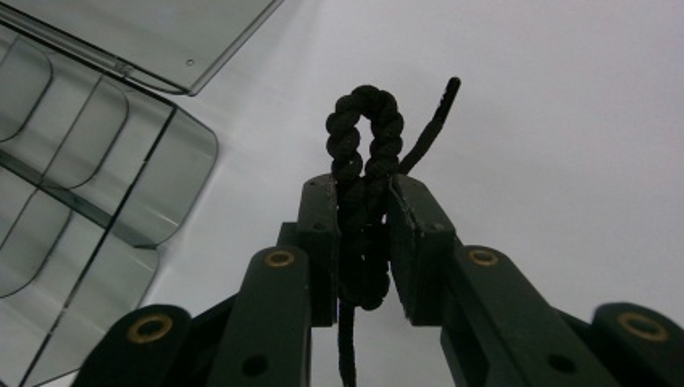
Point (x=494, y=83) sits 16.2 cm from the camera.
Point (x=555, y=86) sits 15.6 cm from the camera.
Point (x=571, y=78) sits 15.6 cm from the camera.
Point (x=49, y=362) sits 17.5 cm from the camera.
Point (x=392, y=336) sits 15.1 cm from the camera.
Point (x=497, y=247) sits 14.9 cm from the camera.
